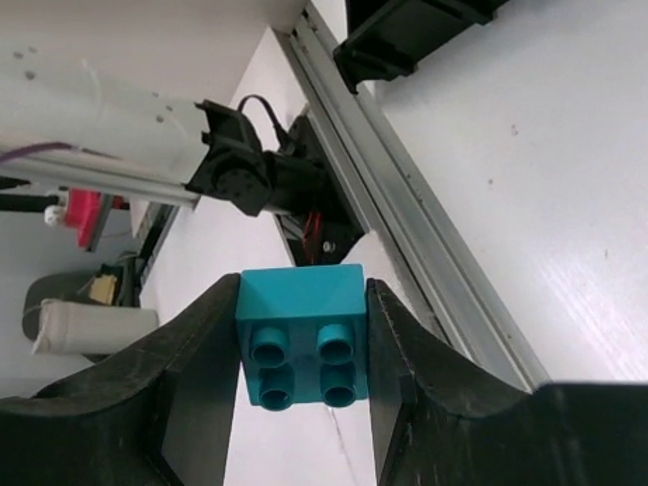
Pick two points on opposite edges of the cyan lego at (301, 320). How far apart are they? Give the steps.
Actual size ≈ 3.5 cm
Opposite edges: (298, 267), (306, 401)
Size in pixels = sqrt((306 - 298)^2 + (401 - 267)^2) = 134 px
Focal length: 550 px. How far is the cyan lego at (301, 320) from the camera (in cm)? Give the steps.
Depth = focal length * actual size / size in pixels = 550 * 3.5 / 134 = 14.4 cm
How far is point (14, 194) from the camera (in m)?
1.42
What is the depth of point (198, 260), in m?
0.86
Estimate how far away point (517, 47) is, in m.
0.40
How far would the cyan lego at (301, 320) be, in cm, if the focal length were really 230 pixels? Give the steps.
Depth = focal length * actual size / size in pixels = 230 * 3.5 / 134 = 6.0 cm
